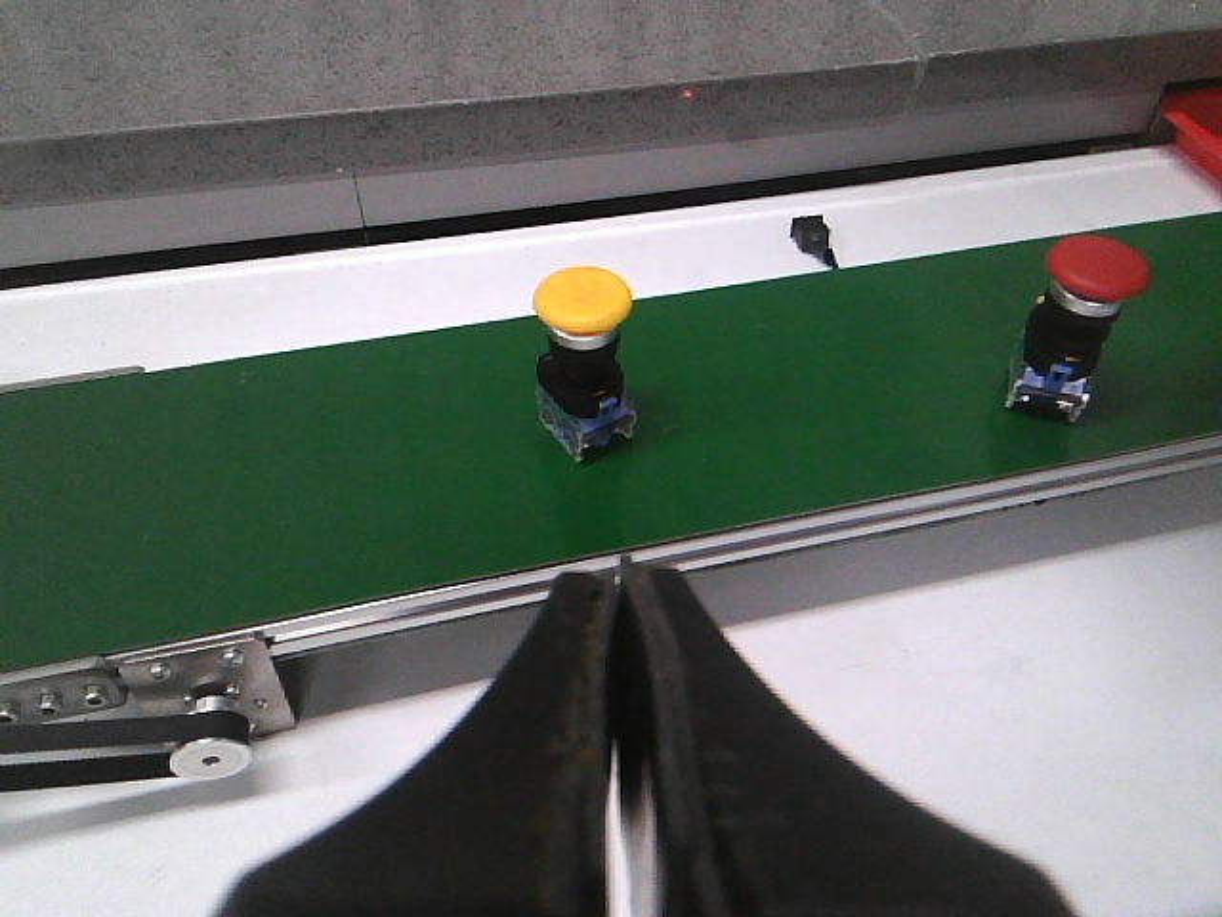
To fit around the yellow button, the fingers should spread 3.6 centimeters.
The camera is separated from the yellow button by 34.1 centimeters.
